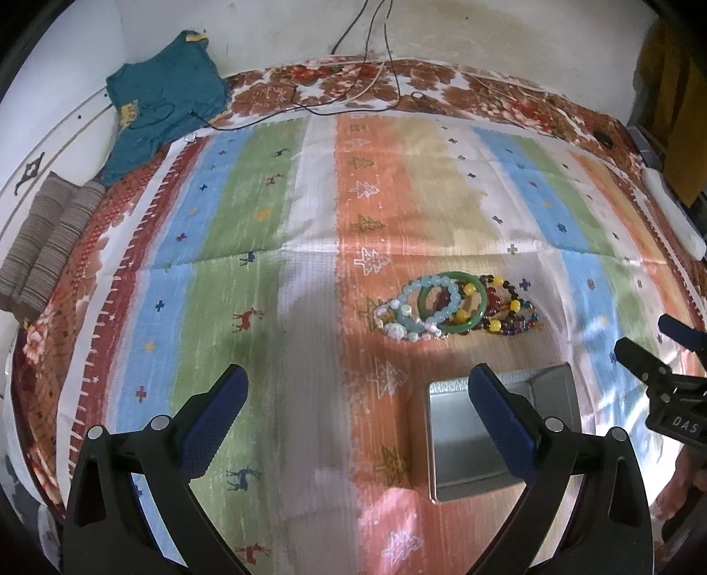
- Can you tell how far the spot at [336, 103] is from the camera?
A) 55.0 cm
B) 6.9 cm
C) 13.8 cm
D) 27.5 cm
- A)
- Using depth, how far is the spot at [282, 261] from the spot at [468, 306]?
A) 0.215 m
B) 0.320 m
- A)
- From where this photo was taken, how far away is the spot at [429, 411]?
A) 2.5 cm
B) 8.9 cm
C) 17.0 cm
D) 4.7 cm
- C)
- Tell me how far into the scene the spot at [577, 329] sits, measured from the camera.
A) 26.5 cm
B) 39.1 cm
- A)
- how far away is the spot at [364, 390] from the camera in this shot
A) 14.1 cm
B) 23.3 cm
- B)
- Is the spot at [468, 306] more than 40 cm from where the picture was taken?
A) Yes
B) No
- B)
